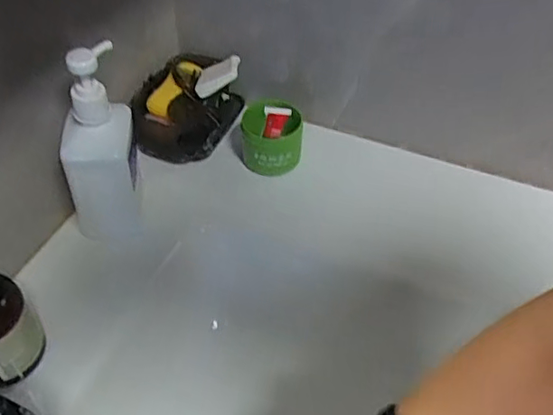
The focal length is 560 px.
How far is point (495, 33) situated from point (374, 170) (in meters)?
0.29

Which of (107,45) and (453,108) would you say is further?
(453,108)

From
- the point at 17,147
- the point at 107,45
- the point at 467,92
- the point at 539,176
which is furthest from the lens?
the point at 467,92

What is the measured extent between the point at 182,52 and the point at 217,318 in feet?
1.12

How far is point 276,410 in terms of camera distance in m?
0.60

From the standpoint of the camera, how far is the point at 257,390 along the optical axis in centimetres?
60.1

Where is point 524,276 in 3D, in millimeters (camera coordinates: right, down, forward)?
(318, 89, 719)

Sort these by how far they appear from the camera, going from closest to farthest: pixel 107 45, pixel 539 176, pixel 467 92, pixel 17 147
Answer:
pixel 107 45 → pixel 17 147 → pixel 539 176 → pixel 467 92

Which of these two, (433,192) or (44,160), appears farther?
(433,192)

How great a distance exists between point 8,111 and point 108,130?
10.6cm

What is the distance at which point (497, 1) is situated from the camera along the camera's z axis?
2.350ft

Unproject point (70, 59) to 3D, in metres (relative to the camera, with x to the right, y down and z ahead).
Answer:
(-0.172, -0.124, 0.469)

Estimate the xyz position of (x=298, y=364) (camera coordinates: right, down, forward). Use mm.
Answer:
(24, 168, 596)

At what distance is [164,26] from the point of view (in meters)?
0.69

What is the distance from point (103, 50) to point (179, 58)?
218mm

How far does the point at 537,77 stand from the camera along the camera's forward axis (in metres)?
0.76

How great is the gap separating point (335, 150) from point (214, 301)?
24.4 cm

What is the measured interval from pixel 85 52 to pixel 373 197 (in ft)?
1.31

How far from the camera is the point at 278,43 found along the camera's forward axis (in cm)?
79.3

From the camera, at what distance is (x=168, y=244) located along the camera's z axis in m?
0.61

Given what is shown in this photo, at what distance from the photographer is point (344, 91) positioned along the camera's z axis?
2.837 feet

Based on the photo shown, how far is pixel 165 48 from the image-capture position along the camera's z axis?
0.70 m
